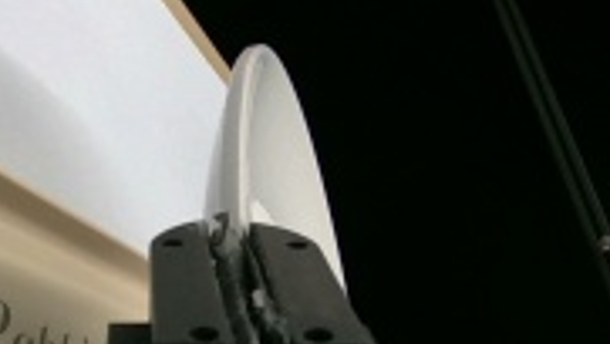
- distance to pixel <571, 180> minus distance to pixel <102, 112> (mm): 768
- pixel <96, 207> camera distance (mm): 309
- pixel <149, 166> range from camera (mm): 394
